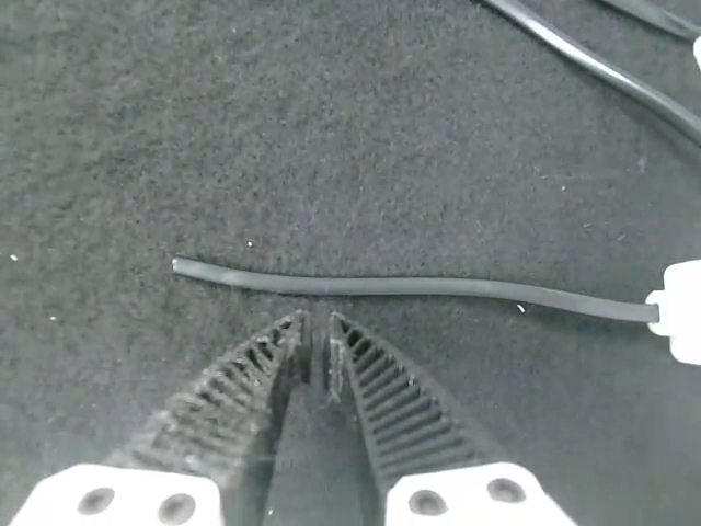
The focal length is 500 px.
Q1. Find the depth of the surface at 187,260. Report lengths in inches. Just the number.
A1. 5.4

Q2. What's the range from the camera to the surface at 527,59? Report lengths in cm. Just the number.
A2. 15.2

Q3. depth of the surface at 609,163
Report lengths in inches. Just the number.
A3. 6.0

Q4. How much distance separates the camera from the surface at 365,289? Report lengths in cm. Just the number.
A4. 14.1

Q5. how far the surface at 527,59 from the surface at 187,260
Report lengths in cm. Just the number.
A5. 11.7

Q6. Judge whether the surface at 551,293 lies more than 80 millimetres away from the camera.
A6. Yes

